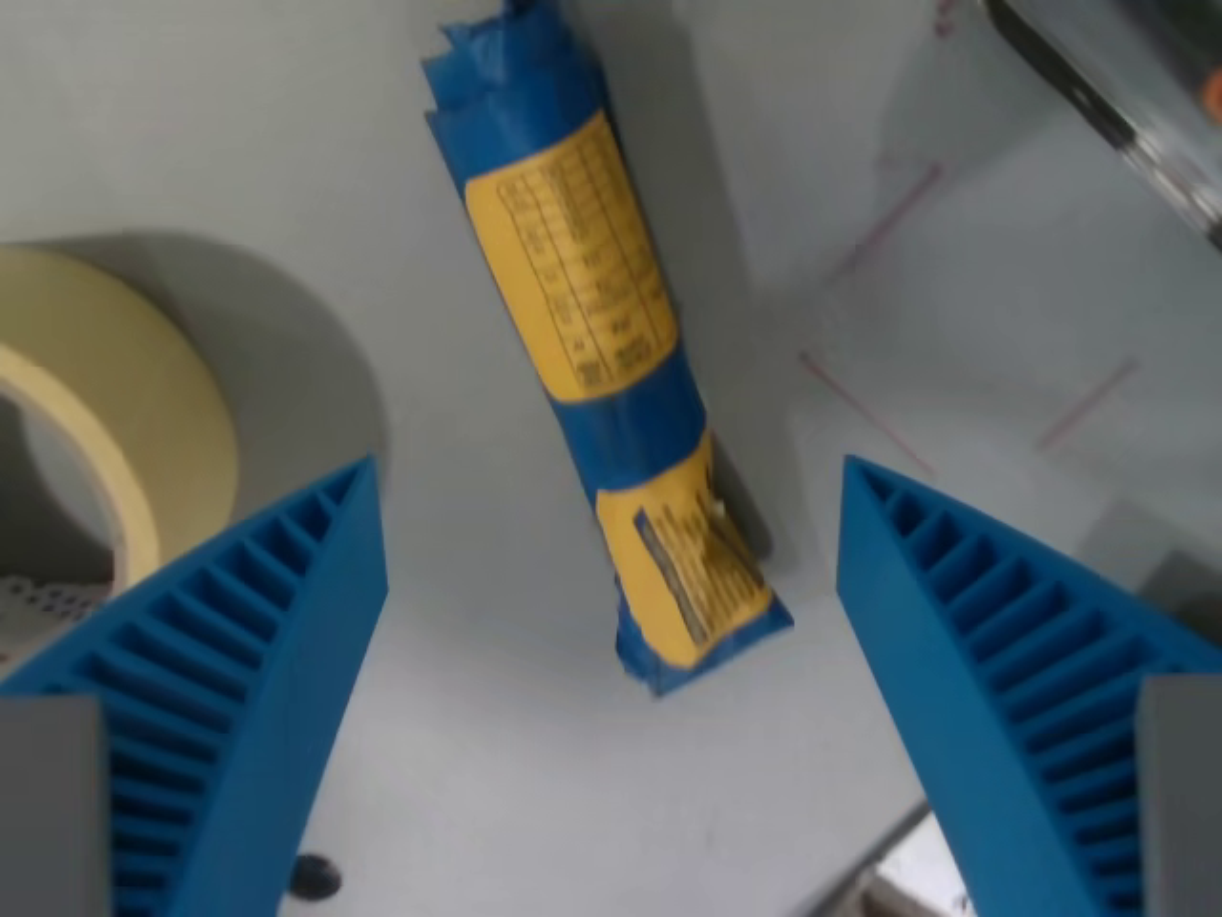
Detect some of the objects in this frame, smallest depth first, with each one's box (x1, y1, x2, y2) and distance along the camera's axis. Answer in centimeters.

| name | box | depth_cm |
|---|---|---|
| blue and yellow wrapper | [424, 2, 792, 695] | 21.4 |
| masking tape roll | [0, 248, 239, 592] | 24.1 |
| small black round object | [288, 854, 342, 902] | 33.2 |

